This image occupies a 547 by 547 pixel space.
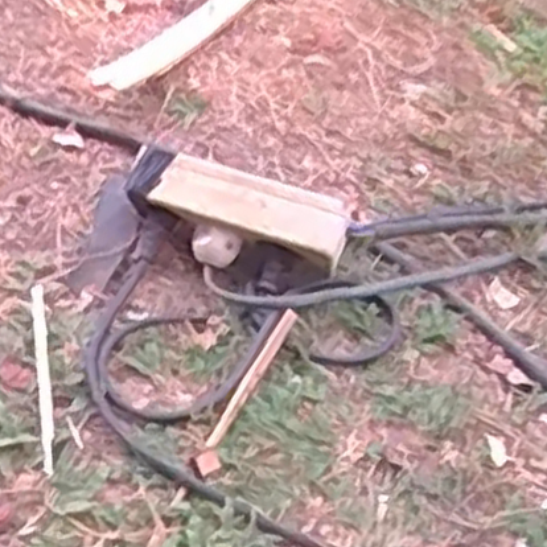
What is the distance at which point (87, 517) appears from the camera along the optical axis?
1.891 feet

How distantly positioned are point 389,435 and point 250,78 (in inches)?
15.28

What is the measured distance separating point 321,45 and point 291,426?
446 mm

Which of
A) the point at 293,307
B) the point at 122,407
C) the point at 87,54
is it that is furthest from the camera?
the point at 87,54

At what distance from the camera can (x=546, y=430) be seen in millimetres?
688

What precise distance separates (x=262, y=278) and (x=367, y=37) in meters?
0.345

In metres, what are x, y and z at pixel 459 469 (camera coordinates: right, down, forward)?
(0.114, 0.122, 0.644)

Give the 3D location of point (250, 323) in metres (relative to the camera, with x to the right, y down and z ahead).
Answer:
(-0.016, 0.034, 0.703)

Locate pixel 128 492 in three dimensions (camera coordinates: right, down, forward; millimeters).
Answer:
(-85, 129, 595)

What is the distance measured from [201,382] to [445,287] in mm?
206

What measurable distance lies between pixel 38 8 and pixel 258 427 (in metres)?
0.510

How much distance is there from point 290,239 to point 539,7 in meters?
0.543

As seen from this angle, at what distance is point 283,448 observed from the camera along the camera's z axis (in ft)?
2.086

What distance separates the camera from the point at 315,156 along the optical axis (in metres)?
0.869

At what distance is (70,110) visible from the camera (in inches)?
33.58

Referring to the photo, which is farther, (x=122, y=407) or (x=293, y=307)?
(x=293, y=307)

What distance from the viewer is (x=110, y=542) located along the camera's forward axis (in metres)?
0.567

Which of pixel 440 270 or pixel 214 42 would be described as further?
pixel 214 42

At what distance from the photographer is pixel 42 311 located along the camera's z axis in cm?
69.3

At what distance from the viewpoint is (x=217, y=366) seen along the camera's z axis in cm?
67.6

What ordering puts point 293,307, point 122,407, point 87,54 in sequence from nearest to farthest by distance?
1. point 122,407
2. point 293,307
3. point 87,54

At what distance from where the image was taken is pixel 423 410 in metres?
0.679
